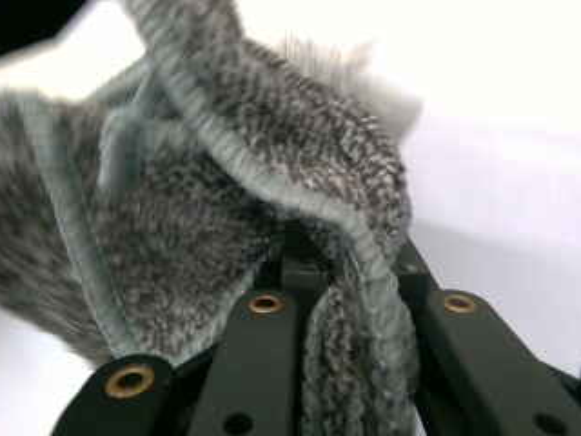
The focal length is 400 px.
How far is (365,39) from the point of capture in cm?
27.4

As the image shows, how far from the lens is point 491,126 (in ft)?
0.656

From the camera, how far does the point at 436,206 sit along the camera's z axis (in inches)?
7.53

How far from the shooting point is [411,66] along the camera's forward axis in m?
0.243

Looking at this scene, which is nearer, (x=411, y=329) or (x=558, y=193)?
(x=411, y=329)

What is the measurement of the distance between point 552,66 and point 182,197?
205mm

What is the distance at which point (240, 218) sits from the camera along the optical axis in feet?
0.383

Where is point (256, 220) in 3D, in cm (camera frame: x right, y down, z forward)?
(-1.0, 0.1, 11.6)

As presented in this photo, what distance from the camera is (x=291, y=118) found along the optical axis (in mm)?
87

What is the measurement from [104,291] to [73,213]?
2.6 cm

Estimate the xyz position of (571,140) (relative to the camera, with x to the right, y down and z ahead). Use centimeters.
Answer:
(13.2, -3.6, 17.9)

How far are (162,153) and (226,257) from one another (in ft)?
0.119

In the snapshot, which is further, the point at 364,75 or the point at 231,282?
the point at 364,75

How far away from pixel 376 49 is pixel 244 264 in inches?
8.02

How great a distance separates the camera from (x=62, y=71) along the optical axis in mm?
466

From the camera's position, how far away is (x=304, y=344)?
0.074m

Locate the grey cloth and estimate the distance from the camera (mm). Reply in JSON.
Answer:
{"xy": [177, 226], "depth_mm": 123}

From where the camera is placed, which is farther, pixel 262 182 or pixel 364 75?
pixel 364 75
